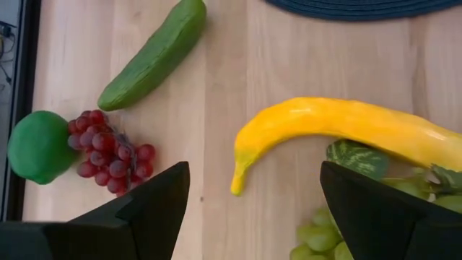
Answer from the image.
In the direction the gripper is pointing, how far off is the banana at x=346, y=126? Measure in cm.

6.8 cm from the fingertips.

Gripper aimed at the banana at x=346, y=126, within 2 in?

no

